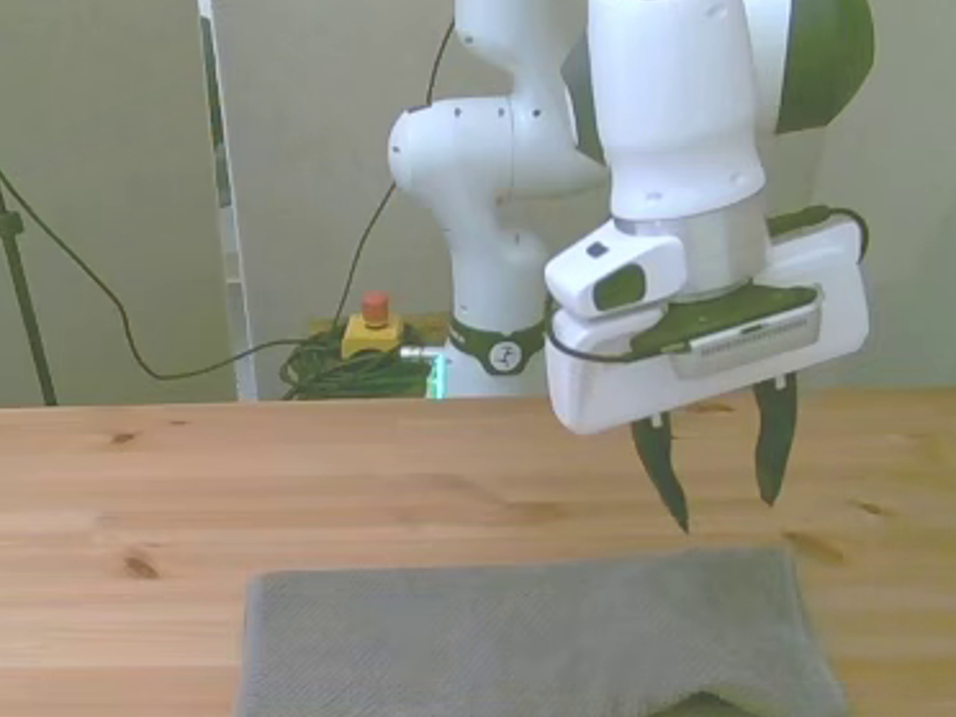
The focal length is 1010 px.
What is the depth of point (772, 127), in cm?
62.4
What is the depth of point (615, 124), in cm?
55.6
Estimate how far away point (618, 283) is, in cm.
58.0
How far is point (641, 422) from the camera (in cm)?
64.6
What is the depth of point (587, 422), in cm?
63.2
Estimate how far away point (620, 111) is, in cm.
54.9
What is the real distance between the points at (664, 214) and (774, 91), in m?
0.118
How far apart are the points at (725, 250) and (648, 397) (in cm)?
10.2
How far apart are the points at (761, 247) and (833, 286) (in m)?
0.069
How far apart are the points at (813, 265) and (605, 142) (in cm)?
15.1
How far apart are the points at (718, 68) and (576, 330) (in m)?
0.156
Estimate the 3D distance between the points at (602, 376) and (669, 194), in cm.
11.5
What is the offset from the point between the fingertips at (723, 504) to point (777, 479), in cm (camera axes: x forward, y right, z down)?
-1.7, 3.0, -1.8
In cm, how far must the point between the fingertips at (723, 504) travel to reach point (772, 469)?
4.1
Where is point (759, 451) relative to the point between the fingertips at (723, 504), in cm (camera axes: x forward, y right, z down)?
-1.8, 1.7, -3.7
